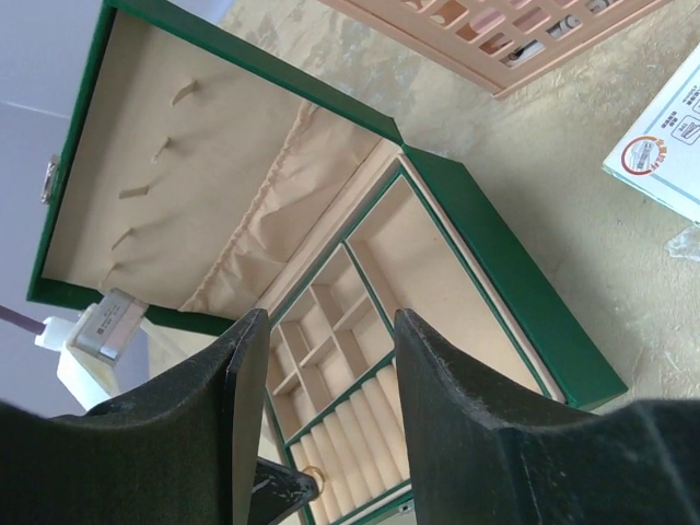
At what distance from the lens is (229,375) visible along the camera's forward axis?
3.65 inches

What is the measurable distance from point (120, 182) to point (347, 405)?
204 mm

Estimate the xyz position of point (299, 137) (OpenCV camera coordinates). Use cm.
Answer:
(-3.1, -7.6, 28.9)

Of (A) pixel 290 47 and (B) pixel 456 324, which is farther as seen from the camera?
(A) pixel 290 47

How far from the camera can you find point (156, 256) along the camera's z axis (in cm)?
34.5

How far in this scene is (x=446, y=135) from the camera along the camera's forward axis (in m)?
0.337

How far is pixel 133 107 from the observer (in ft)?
0.845

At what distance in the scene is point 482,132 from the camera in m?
0.316

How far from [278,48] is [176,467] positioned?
0.524 meters

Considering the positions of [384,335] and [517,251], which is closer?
[517,251]

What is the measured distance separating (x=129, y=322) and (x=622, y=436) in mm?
275

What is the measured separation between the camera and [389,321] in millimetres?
289

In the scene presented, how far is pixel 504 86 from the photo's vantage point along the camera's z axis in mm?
297

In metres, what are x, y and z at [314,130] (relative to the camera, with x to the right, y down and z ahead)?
(-0.022, -0.080, 0.288)

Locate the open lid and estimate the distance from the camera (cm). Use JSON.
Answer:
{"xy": [182, 164], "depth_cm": 29.2}

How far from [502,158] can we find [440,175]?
0.047 metres

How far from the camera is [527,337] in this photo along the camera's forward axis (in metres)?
0.223
